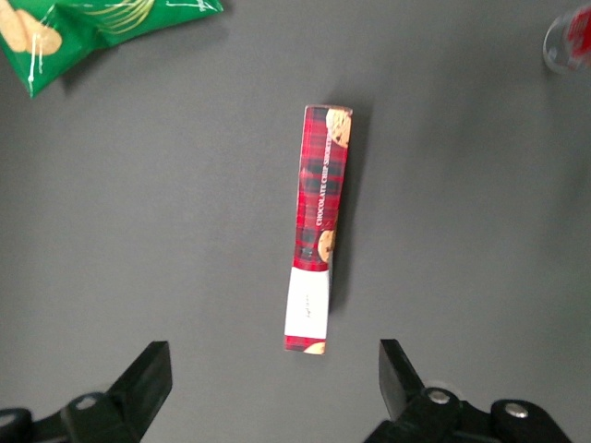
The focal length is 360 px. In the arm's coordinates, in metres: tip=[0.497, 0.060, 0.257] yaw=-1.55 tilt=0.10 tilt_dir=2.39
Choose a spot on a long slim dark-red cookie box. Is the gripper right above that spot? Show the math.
Long slim dark-red cookie box: at (317, 228)
Spot straight below the gripper: (296, 241)
Error right in the picture ≈ 0.019 m
Error up in the picture ≈ 0.013 m
Picture right, in the arm's axes = (cos(yaw), sin(yaw)) = (cos(-1.55), sin(-1.55)) = (0.021, -1.000)
Picture up, in the arm's axes = (-sin(yaw), cos(yaw)) = (1.000, 0.021)
Move = error right × picture right + error up × picture up = 0.019 × (0.021, -1.000) + 0.013 × (1.000, 0.021) = (0.013, -0.019) m
New position = tip + move = (0.497, 0.060) + (0.013, -0.019) = (0.510, 0.041) m
Distance to move = √(0.013² + (-0.019)²) = 0.023 m
Lined up (within 0.02 m)? 0.023 ≥ 0.02, so no
